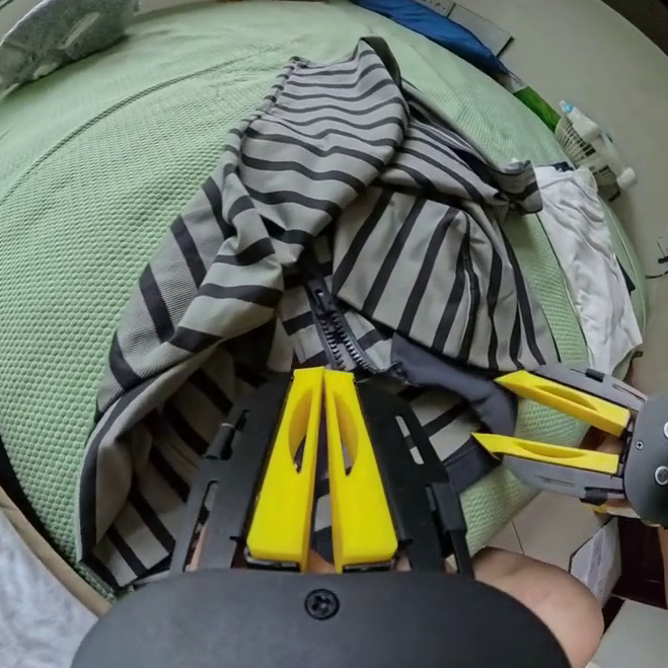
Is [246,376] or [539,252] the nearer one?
[246,376]

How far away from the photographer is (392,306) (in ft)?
0.92

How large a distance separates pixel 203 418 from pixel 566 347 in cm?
48.9

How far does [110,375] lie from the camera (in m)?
0.17

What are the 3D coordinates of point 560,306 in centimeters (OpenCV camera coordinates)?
(36.1, -6.0, 37.6)

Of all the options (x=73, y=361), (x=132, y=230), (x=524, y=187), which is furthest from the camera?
(x=524, y=187)

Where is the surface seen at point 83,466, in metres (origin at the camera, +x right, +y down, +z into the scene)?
(-0.192, 0.090, 0.147)

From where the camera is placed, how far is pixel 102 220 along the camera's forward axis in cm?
24.3

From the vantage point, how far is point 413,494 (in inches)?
2.70

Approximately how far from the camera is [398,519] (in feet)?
0.20

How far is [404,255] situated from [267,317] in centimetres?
16.8

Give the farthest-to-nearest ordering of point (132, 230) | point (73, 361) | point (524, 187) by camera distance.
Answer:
point (524, 187), point (132, 230), point (73, 361)

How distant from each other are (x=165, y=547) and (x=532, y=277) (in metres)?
0.56

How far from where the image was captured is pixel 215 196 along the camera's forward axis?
9.16 inches

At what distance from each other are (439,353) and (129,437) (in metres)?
0.28

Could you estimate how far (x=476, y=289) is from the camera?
29.4 cm

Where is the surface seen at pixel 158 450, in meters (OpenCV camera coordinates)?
(-0.146, 0.091, 0.194)

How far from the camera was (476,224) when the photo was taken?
31.4cm

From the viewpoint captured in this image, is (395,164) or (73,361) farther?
(395,164)

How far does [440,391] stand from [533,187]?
1.077 ft

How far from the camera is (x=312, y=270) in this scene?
276 mm

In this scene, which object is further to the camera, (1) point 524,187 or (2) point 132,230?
(1) point 524,187
